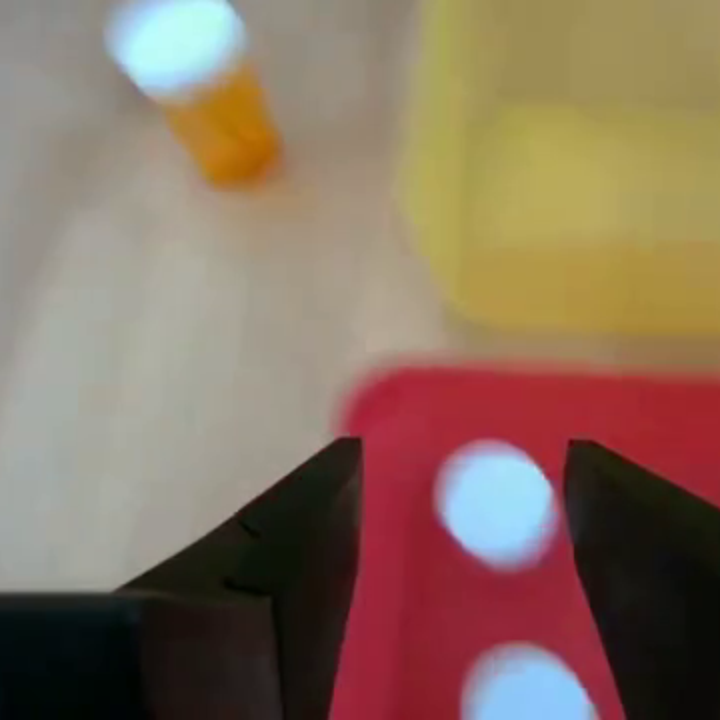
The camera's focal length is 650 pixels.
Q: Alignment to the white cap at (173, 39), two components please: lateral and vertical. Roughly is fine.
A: 10 cm left, 9 cm up.
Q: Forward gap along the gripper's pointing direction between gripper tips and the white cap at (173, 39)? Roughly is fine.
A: About 17 cm.
